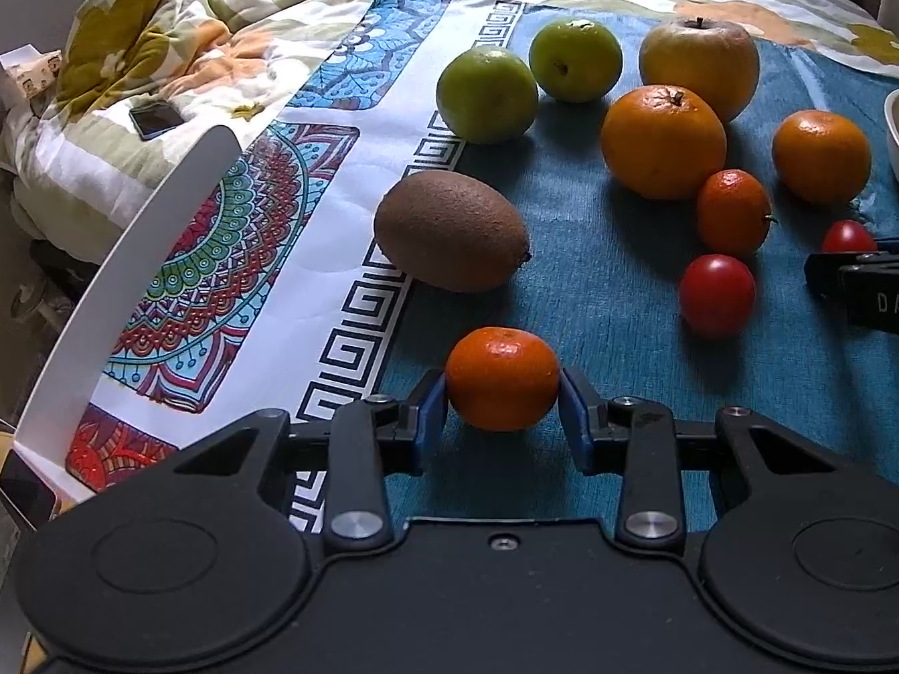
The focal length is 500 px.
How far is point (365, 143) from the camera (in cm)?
27.2
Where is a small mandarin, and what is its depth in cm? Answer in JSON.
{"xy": [503, 378], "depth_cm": 13.7}
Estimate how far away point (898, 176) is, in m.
0.236
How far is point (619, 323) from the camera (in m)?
0.199
